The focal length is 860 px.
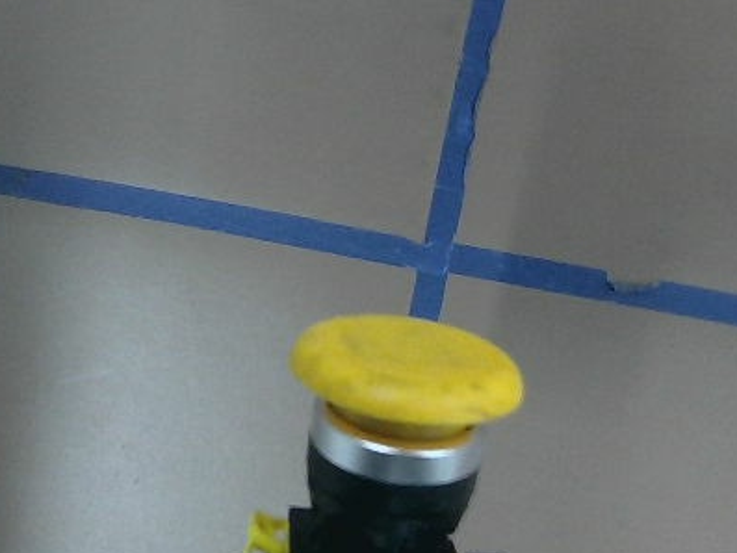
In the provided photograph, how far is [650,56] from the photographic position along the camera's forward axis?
0.28m

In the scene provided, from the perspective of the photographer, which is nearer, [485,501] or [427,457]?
[427,457]

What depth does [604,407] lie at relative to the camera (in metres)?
0.28

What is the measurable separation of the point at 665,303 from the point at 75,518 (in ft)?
0.69

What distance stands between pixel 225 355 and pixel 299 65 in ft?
0.32

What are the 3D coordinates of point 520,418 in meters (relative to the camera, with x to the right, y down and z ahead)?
(0.049, 0.046, 0.285)

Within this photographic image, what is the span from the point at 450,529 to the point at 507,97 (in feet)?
0.55

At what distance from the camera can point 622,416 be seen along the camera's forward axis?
0.28 m

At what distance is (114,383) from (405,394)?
0.18 metres

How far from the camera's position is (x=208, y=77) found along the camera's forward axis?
10.94 inches

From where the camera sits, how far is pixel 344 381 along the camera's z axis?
0.13 meters

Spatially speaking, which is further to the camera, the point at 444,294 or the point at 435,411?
the point at 444,294

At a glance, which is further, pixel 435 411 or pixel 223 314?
pixel 223 314

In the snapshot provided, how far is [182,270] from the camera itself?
0.28 m

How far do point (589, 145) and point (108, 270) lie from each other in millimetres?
161

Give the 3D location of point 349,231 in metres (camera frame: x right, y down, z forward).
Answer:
(-0.006, -0.015, 0.281)

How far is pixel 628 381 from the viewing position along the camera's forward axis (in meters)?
0.28

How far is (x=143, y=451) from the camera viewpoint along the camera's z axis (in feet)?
0.94

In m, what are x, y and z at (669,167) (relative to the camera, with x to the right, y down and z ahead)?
(0.094, -0.034, 0.279)

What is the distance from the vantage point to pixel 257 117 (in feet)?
0.92
